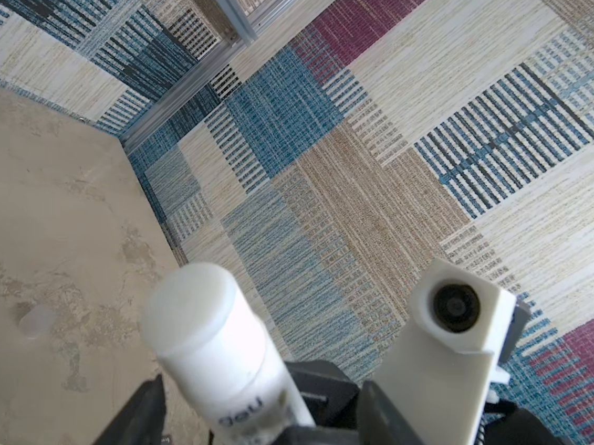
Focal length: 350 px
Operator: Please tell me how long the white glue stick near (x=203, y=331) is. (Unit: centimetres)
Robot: 5.0
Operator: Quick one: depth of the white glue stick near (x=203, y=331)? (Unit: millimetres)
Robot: 74
